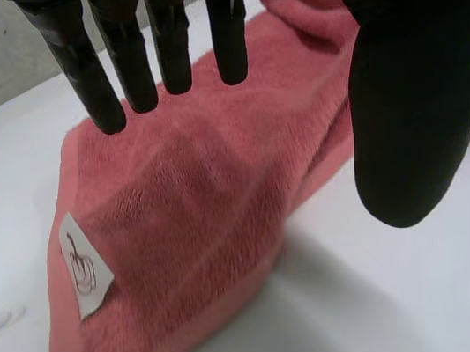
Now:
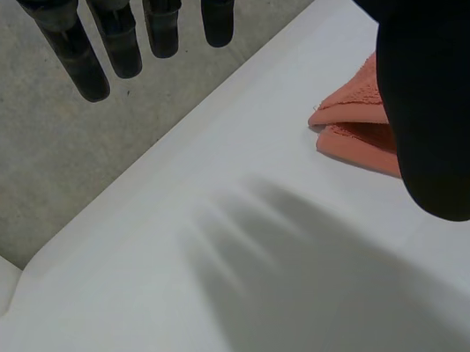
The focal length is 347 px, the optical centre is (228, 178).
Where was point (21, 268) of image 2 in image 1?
out of view
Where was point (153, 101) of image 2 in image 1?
[33, 48]
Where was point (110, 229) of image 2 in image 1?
out of view
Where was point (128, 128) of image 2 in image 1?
[0, 69]
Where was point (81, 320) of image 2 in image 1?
out of view
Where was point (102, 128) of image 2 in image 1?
out of view
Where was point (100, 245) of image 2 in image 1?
out of view
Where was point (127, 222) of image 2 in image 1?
out of view
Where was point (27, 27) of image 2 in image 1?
out of view
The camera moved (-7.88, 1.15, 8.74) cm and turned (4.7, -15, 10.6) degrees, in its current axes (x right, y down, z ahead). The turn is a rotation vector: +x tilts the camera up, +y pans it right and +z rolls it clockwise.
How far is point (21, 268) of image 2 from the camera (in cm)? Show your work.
In image 1: out of view, so can't triangulate
Depth ≈ 62.4 cm
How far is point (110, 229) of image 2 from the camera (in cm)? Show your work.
In image 1: out of view, so can't triangulate
Depth ≈ 45.2 cm
